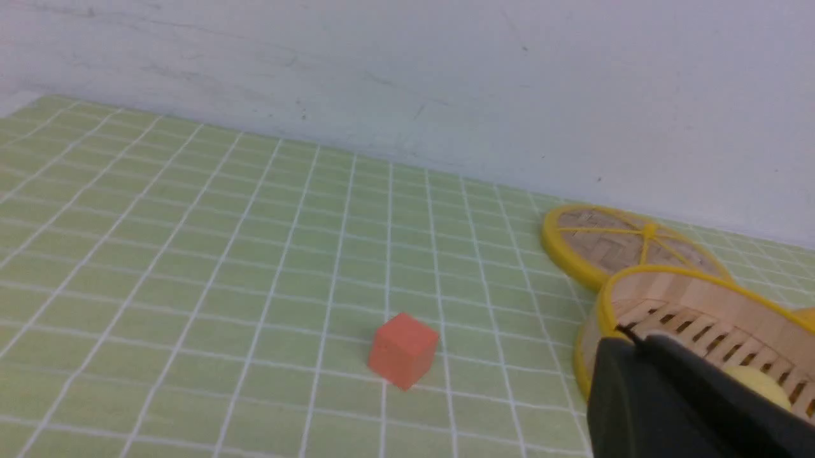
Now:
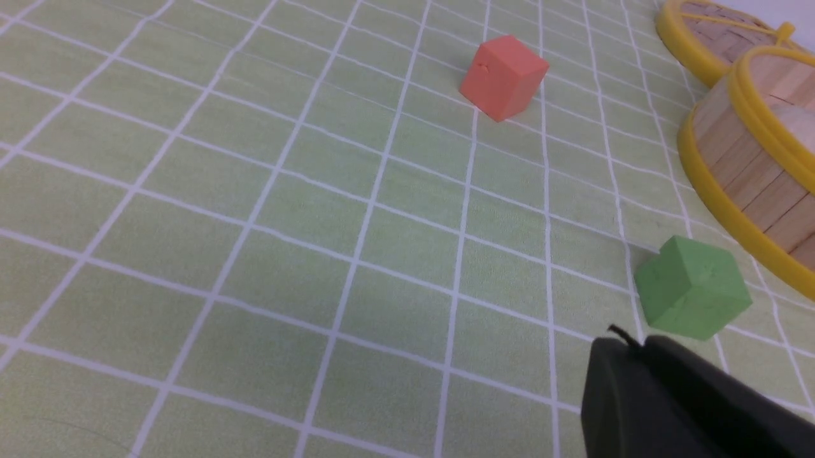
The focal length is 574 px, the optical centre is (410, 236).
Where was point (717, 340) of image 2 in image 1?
out of view
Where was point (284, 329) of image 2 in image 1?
out of view
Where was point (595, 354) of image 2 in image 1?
on the gripper
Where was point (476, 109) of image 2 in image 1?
[384, 382]
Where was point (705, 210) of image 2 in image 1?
hidden
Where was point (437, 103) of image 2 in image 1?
[347, 387]
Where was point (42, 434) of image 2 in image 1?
out of view
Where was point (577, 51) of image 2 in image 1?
[472, 289]
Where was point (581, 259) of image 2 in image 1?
out of view
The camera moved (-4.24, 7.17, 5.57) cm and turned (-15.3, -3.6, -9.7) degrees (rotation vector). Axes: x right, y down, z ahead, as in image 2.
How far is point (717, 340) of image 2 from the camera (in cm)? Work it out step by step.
Match in image 1: out of view, so can't triangulate
Estimated depth ≈ 29.9 cm
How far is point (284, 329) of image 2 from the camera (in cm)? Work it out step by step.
Match in image 1: out of view, so can't triangulate
Estimated depth ≈ 21.7 cm
